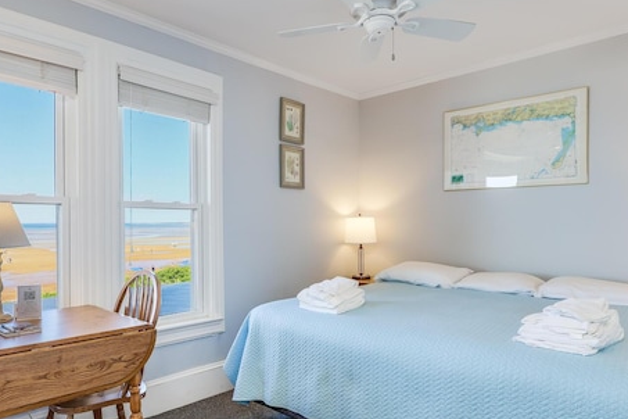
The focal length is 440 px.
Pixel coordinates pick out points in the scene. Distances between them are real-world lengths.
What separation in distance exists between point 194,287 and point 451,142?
234cm

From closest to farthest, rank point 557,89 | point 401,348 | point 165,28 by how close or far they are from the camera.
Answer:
point 401,348, point 165,28, point 557,89

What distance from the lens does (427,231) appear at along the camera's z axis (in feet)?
12.6

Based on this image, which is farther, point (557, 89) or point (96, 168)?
point (557, 89)

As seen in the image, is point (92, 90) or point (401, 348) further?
point (92, 90)

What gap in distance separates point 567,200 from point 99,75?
10.2 ft

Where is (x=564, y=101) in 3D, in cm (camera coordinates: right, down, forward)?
(169, -72, 324)

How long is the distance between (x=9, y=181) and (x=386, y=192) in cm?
296

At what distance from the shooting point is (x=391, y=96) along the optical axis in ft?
13.5

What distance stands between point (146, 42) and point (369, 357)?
217cm

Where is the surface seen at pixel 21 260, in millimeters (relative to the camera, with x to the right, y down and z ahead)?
(-1497, 259, 2123)

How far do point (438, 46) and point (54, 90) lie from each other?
7.97 ft

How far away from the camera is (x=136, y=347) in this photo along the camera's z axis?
1735 mm

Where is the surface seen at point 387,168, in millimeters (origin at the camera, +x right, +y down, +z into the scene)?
(648, -361, 4110)

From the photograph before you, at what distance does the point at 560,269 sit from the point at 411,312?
4.83ft

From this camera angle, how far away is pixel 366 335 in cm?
204

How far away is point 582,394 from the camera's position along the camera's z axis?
1486mm

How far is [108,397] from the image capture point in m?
1.79

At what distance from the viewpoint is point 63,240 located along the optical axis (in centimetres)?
224

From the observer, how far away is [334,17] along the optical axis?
8.77ft

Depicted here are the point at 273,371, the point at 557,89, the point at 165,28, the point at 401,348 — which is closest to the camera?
the point at 401,348

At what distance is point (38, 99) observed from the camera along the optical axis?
7.27 feet

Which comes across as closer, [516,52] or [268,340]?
[268,340]
